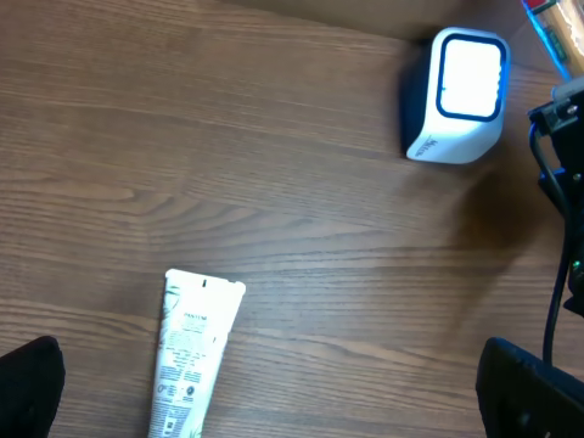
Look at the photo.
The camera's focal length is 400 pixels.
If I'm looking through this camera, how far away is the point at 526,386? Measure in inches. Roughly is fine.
roughly 3 in
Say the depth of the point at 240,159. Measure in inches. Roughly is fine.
roughly 17 in
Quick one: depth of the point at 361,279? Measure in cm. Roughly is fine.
roughly 42 cm
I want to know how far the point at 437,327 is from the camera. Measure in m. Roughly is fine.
roughly 0.42 m
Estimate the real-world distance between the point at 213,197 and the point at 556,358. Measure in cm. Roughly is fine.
roughly 41 cm
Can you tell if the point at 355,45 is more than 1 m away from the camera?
no
